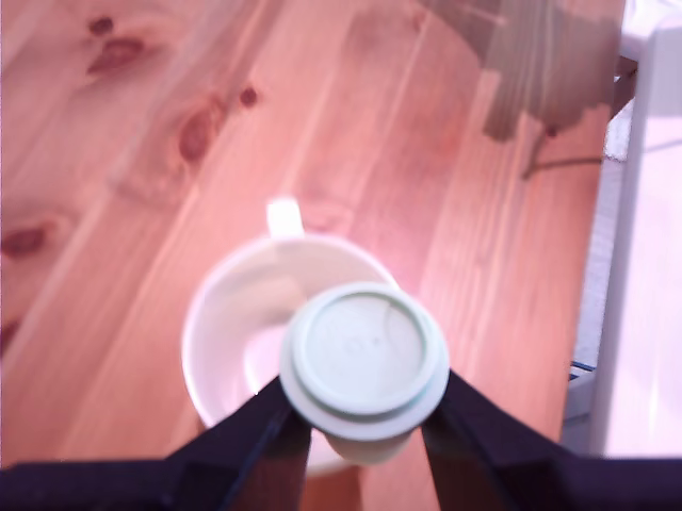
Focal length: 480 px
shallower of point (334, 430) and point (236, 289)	Point (334, 430)
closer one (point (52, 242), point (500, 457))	Point (500, 457)
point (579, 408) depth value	24 centimetres
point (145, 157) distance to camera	28 centimetres
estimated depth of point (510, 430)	8 centimetres
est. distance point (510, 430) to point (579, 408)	19 centimetres
